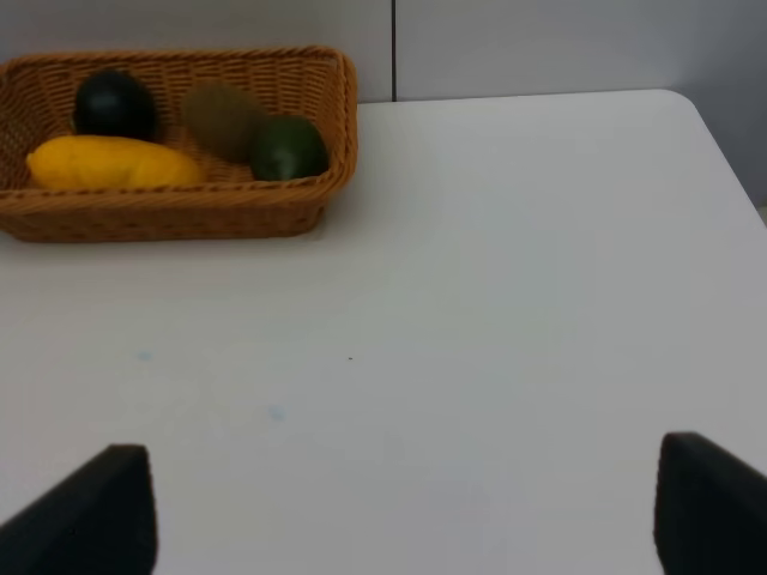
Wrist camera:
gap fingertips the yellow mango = 44 centimetres.
